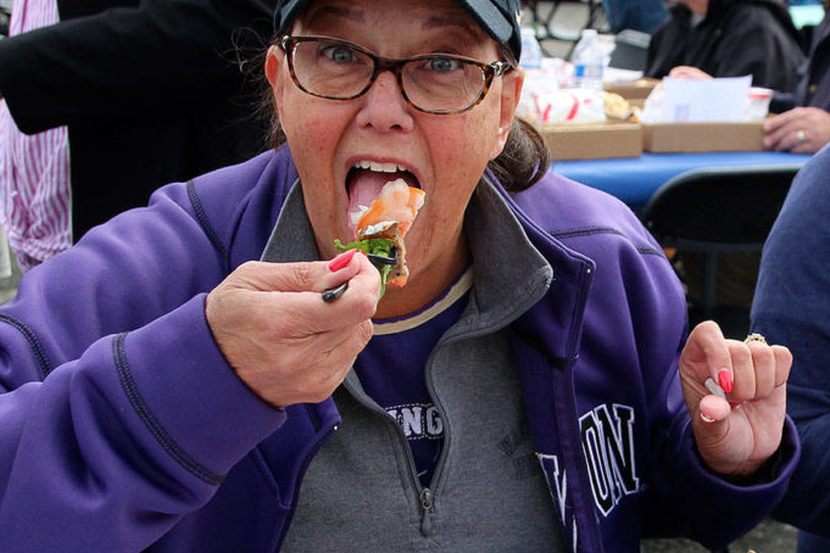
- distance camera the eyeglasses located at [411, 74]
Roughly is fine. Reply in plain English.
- Looks like 1.4 m.
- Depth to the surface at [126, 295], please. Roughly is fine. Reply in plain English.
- Depth: 1.4 m.
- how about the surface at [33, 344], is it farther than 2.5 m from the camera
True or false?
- False
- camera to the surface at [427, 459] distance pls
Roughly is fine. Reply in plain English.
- That's 1.4 m.
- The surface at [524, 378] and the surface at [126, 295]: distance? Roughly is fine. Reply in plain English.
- Roughly 0.3 m in a straight line.
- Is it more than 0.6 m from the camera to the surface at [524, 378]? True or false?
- True
